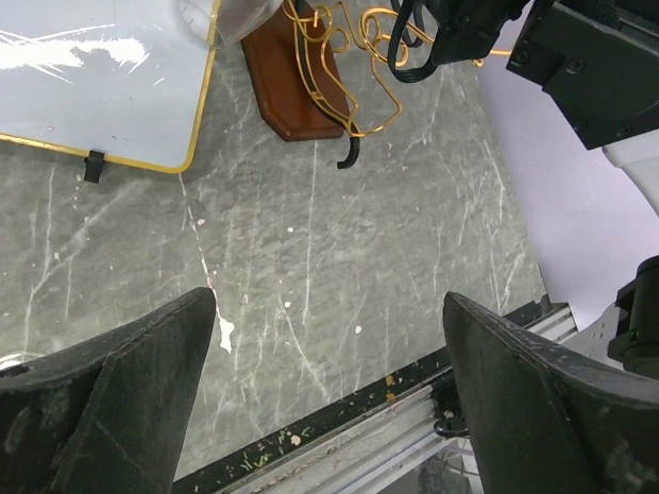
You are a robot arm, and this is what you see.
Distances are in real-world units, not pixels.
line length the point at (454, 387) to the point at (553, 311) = 12 in.
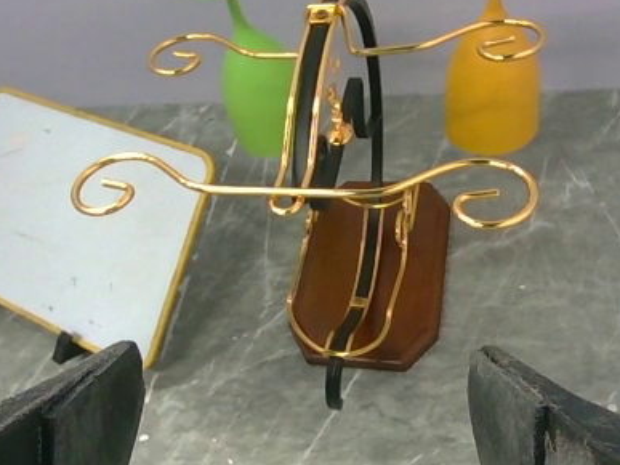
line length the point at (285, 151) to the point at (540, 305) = 13 in.
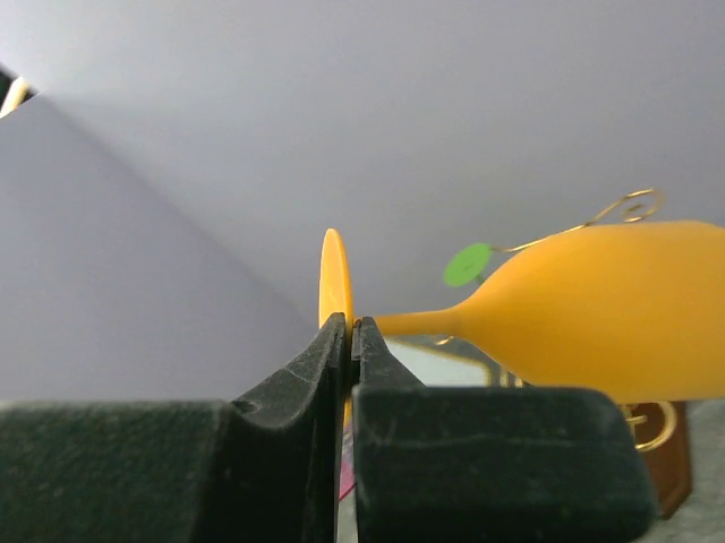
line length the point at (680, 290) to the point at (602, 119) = 20 in.
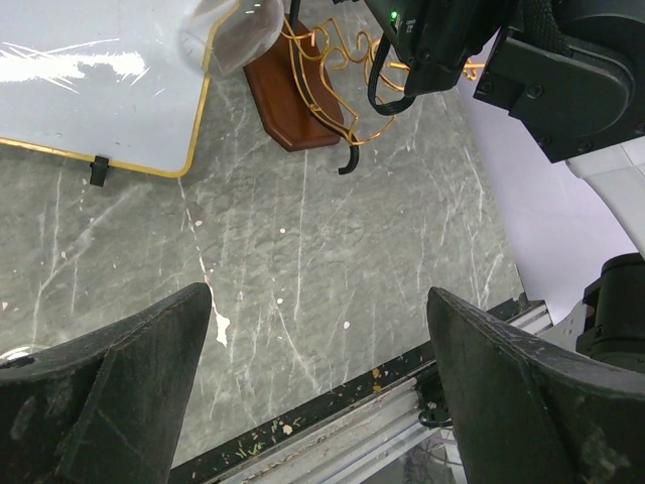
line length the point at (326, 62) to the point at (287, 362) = 18 in.
